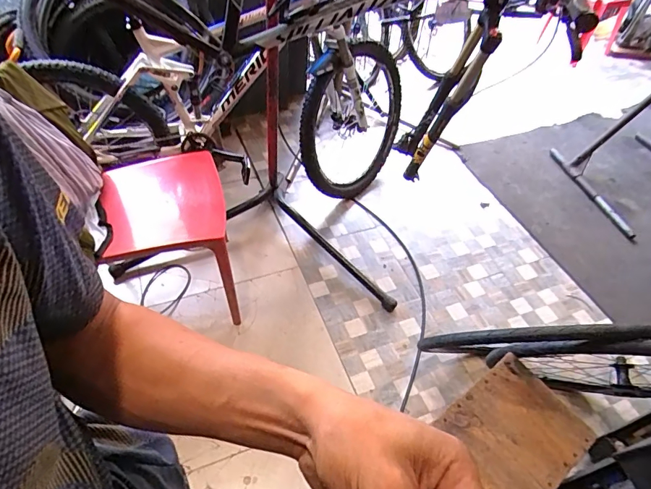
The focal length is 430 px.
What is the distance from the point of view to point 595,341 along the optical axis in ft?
2.965

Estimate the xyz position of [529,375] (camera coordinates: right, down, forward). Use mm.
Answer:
(507, 324, 1058)

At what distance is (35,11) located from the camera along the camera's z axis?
1621 mm

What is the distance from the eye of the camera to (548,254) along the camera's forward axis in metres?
1.824

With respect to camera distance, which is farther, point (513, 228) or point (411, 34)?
point (411, 34)

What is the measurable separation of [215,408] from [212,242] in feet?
3.191

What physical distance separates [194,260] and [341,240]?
61.0 cm

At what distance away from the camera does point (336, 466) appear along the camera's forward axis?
234mm

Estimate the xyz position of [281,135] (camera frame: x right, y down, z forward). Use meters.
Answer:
(-0.219, -0.544, 2.132)

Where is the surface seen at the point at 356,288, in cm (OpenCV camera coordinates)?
(12.2, 17.0, 165.7)

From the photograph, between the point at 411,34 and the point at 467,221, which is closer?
the point at 467,221

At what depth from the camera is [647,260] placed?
1800 mm

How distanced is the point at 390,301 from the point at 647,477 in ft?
3.105

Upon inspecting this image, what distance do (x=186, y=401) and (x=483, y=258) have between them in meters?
1.687

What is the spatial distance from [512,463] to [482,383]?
17.7 cm

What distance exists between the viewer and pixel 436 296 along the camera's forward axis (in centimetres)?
166.8

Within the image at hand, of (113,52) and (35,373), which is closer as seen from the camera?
(35,373)

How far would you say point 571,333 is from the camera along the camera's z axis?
0.894 m

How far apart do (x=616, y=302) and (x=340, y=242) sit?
1.194 meters

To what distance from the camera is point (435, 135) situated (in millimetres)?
1216

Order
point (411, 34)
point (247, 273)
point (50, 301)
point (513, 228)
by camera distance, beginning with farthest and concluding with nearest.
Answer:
1. point (411, 34)
2. point (513, 228)
3. point (247, 273)
4. point (50, 301)

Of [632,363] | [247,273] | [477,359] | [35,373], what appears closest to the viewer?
[35,373]

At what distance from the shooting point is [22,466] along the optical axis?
0.241 metres
